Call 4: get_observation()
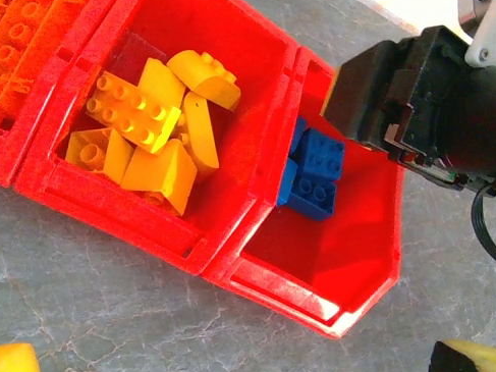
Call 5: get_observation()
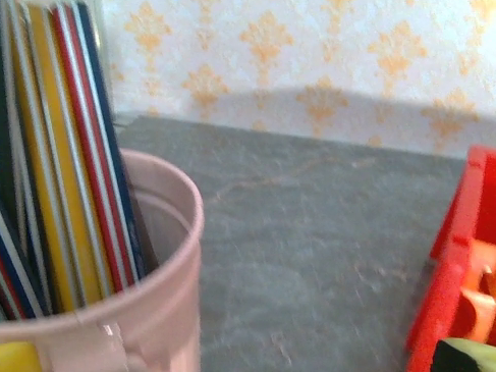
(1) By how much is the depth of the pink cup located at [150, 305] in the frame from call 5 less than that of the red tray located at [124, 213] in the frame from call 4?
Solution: 11.9 centimetres
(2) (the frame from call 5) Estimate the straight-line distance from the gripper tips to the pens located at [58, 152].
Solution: 9.9 centimetres
